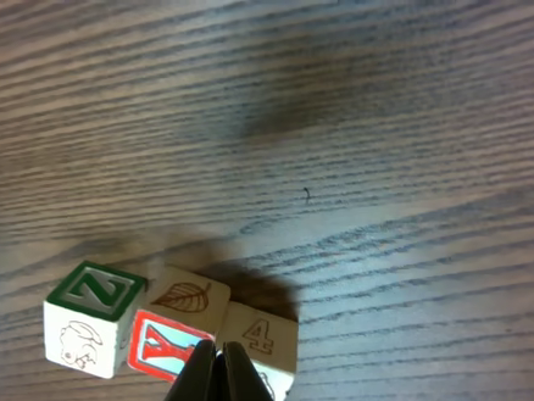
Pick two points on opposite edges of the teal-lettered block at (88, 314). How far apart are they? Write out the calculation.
True span ≈ 4.1 cm
Endpoints: (74, 366), (103, 266)
Span in pixels = sqrt((103 - 74)^2 + (366 - 266)^2) = 104 px
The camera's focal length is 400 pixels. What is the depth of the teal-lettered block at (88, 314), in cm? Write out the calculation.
Depth = focal length * true span / span in pixels = 400 * 4.1 / 104 = 15.8 cm
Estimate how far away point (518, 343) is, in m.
0.15
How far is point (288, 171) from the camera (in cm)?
13.8
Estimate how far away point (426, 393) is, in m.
0.16
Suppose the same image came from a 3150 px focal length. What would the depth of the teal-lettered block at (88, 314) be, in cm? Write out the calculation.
Depth = focal length * true span / span in pixels = 3150 * 4.1 / 104 = 124.2 cm
